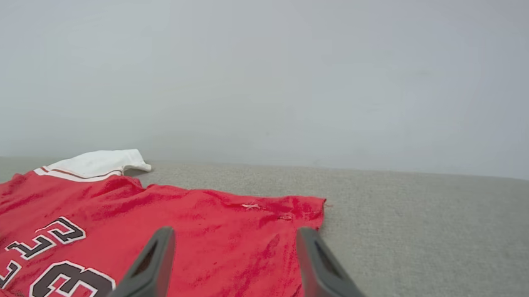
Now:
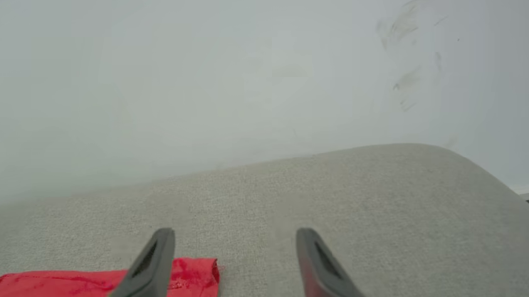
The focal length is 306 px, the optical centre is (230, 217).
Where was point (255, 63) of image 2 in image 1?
[390, 60]
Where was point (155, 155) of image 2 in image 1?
[254, 140]
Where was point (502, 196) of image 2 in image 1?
out of view
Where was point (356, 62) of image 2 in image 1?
[511, 78]
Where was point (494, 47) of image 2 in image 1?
out of view
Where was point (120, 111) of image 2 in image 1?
[232, 90]
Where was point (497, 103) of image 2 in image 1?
out of view
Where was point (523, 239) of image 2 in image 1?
out of view
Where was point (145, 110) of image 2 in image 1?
[257, 92]
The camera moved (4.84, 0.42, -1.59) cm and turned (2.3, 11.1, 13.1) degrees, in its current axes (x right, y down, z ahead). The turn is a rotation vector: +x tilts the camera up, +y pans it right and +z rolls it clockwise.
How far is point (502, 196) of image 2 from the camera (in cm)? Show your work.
Match in image 1: out of view, so can't triangulate
Estimated depth ≈ 30.8 cm
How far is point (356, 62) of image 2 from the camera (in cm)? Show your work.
Match in image 1: (511, 78)
Lens distortion: too large to triangulate
Estimated depth ≈ 50.3 cm
